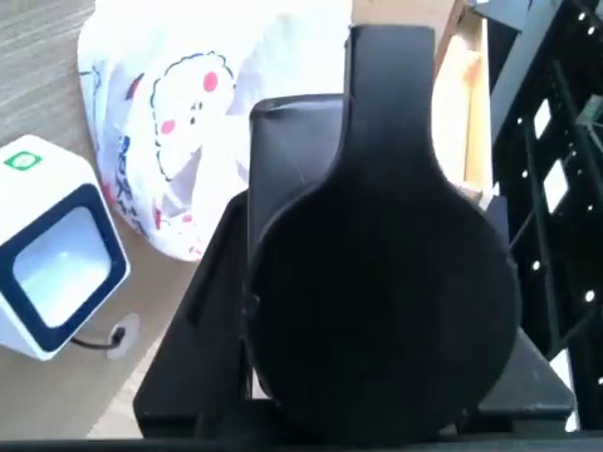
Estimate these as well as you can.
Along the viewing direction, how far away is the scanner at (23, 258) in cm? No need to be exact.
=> 24 cm
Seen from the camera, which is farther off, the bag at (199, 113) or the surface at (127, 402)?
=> the surface at (127, 402)
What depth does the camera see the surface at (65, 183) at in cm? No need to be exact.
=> 23 cm
